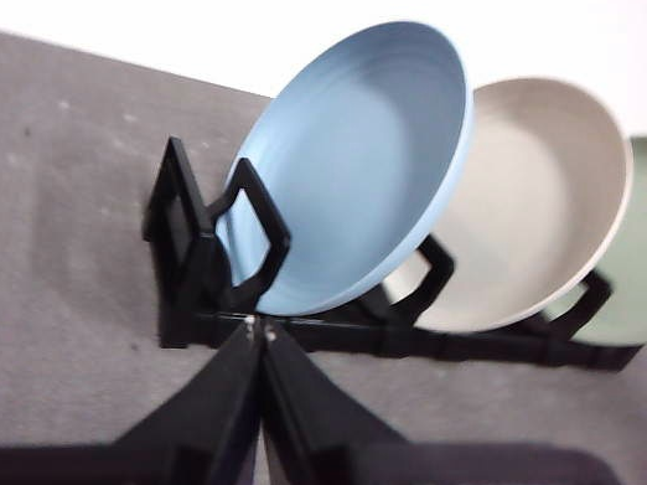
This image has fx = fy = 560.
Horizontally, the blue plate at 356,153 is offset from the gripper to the right.
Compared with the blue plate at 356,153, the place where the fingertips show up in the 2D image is lower.
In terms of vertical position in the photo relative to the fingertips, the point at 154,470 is further down.
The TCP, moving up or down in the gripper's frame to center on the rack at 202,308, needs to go 9.7 cm down.
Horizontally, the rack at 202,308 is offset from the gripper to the left.
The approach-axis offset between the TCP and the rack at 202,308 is 18.7 cm.
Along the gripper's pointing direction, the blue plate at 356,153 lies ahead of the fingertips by 26.0 cm.
